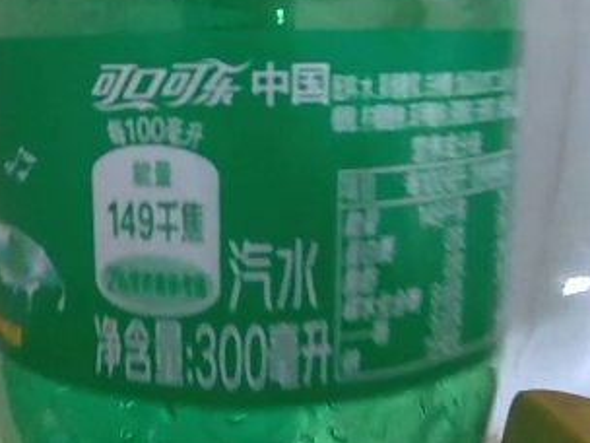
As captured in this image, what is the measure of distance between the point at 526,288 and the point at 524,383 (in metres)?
0.013

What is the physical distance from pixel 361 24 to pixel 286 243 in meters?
0.019

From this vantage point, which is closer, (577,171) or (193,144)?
(193,144)

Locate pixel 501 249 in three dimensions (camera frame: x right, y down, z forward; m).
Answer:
(0.019, 0.002, 0.075)

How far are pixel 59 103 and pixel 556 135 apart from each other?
0.232ft

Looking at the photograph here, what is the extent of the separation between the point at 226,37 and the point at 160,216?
0.051ft

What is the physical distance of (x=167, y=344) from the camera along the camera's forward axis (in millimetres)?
64

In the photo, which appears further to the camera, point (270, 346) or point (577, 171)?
point (577, 171)

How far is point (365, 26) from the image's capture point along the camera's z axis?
0.200ft

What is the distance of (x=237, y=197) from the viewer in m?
0.061

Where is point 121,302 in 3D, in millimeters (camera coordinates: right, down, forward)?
(-15, 7, 64)

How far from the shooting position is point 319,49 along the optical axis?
0.060 m

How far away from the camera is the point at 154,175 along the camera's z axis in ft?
0.199

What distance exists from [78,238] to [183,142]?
1.3 centimetres

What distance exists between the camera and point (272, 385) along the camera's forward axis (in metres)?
0.065

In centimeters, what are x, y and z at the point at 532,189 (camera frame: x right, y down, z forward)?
(3.2, -0.5, 11.0)

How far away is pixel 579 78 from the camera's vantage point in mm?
105

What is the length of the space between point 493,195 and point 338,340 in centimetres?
2.0

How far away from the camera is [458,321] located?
2.79 inches

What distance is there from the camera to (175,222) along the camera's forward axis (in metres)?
0.061

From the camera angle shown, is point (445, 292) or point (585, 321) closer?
point (445, 292)
